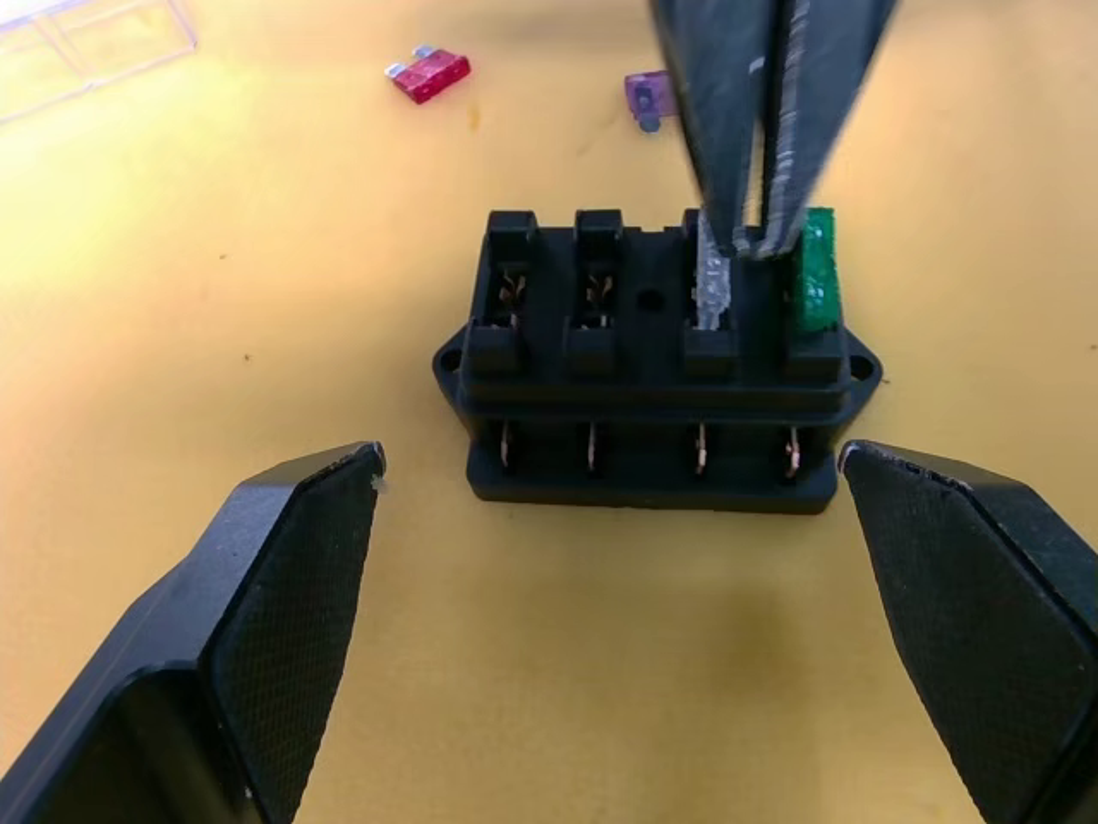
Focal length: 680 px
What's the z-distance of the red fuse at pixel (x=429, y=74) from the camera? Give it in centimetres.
18.1 centimetres.
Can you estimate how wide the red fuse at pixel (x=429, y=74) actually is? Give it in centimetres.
1.8 centimetres.
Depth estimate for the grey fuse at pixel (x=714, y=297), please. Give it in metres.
0.104 metres.
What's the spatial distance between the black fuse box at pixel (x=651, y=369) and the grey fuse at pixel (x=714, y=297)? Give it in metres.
0.015 metres.
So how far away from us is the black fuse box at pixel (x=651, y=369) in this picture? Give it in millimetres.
104 millimetres.
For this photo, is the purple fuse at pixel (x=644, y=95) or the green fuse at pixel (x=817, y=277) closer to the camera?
The green fuse.
